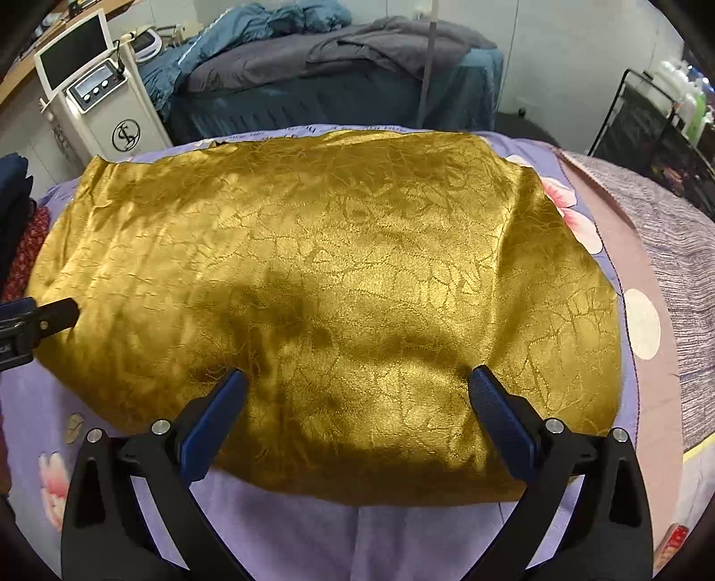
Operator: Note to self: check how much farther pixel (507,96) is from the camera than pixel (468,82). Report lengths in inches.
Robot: 13 inches farther.
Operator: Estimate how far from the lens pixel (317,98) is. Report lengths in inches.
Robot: It's about 26 inches away.
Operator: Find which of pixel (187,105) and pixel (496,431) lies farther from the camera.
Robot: It's pixel (187,105).
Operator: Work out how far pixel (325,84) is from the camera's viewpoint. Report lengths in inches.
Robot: The depth is 24 inches.
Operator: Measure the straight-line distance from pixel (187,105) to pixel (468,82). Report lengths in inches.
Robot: That's roughly 50 inches.
